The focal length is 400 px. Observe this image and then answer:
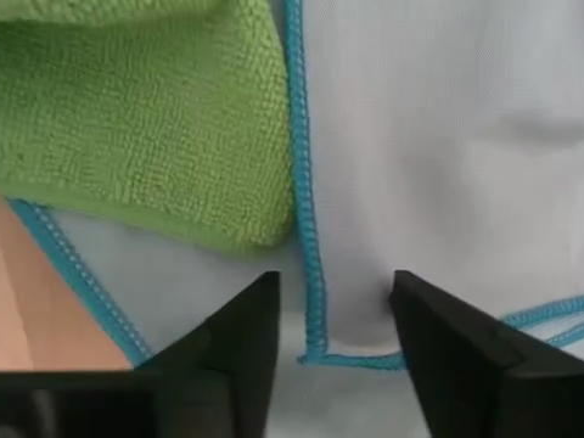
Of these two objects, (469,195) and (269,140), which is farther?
(469,195)

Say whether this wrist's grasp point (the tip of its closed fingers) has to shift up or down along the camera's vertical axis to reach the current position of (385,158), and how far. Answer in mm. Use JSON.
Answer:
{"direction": "up", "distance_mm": 38}

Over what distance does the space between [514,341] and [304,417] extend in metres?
0.078

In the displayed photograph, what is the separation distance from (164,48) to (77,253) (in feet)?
0.191

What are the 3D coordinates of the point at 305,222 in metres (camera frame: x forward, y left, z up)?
(0.112, -0.004, -0.001)

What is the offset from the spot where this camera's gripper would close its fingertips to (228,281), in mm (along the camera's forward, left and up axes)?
(6, 32, 2)

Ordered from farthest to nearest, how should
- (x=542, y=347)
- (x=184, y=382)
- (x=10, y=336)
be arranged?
(x=10, y=336) → (x=542, y=347) → (x=184, y=382)

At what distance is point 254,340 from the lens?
0.235 feet

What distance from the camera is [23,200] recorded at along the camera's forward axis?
0.101m

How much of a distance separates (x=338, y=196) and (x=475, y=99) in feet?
0.169

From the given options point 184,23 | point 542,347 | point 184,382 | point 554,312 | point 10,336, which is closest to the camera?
point 184,382

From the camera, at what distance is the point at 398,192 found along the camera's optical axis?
0.397 feet

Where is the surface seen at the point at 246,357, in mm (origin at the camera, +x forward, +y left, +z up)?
(66, 8, -23)

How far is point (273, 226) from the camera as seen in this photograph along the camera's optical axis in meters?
0.107

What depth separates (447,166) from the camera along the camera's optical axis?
0.392 ft

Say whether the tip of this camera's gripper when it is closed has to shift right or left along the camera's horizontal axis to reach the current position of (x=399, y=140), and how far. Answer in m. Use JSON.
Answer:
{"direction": "right", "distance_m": 0.020}

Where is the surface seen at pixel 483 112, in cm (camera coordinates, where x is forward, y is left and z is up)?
(11.9, -5.9, 3.3)

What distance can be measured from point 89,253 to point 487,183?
0.119 metres

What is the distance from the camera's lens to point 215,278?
114 millimetres

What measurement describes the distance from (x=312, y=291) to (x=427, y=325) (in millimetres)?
42

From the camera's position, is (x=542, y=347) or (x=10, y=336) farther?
(x=10, y=336)

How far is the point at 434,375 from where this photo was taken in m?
0.078

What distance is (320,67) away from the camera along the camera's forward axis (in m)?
0.111

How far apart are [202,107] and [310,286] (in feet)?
0.189

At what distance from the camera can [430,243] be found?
0.125m

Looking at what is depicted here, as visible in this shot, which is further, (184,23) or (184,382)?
(184,23)

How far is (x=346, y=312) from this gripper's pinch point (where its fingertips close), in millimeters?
16
